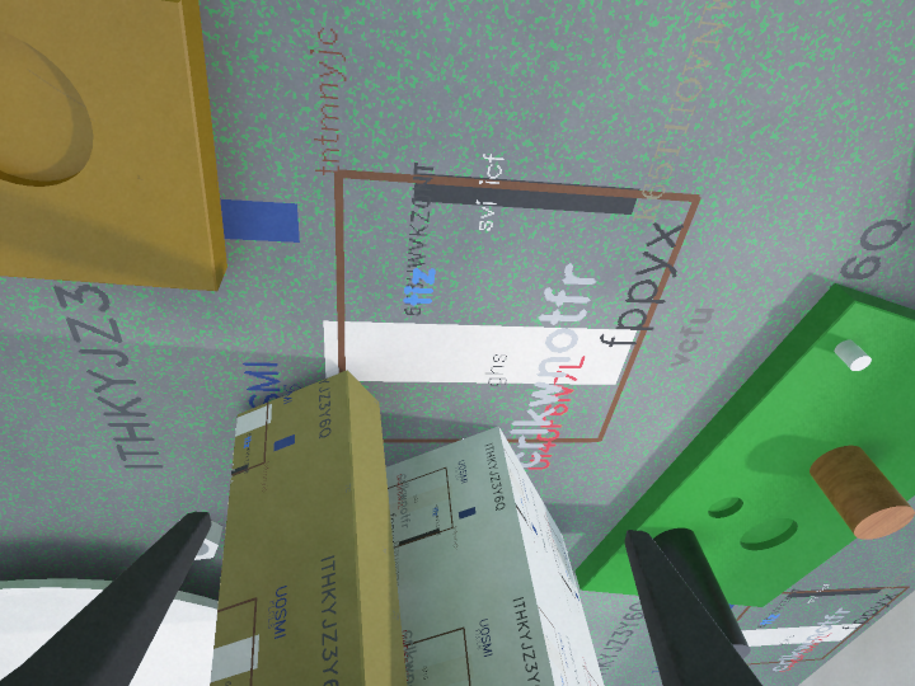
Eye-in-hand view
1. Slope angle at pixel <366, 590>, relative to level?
around 90°
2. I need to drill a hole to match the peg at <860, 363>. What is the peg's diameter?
around 0.6 centimetres
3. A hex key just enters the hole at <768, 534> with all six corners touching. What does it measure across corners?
around 2.6 centimetres
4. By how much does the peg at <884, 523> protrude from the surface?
around 2.7 centimetres
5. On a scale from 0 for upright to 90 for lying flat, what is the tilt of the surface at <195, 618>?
around 90°
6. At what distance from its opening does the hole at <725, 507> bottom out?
around 0.3 centimetres
